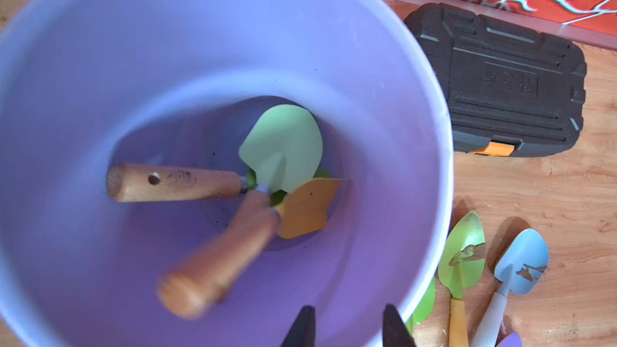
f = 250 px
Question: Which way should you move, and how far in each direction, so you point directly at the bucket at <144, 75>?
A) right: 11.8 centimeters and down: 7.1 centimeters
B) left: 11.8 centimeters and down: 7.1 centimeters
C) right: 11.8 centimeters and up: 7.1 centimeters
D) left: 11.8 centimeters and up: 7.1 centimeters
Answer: D

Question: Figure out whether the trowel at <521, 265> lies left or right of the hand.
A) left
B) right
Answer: B

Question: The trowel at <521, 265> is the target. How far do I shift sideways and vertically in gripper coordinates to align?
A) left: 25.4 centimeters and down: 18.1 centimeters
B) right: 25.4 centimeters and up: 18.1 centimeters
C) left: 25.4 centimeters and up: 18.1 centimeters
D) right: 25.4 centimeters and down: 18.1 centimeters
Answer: D

